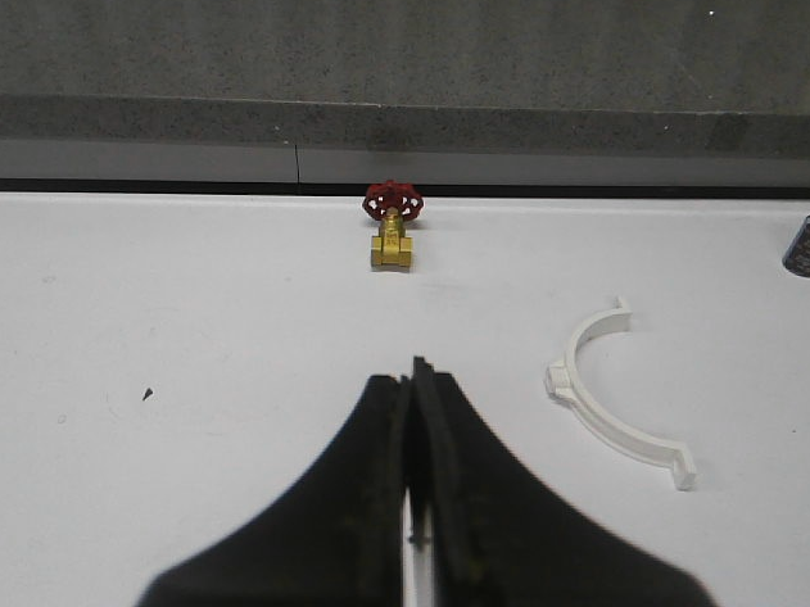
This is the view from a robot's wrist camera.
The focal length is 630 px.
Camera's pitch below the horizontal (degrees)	45 deg
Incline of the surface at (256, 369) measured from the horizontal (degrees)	0 deg
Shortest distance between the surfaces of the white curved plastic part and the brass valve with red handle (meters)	0.141 metres
